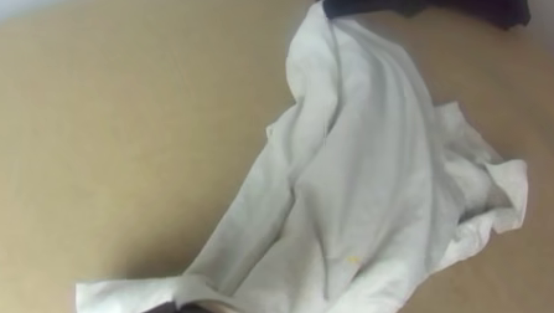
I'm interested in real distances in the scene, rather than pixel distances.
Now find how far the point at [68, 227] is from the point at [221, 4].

37.4 cm.

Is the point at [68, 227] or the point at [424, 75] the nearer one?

The point at [68, 227].

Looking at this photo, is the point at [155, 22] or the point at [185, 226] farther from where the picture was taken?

The point at [155, 22].

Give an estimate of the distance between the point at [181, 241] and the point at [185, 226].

1.4 cm.

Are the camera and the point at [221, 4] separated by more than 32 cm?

Yes.

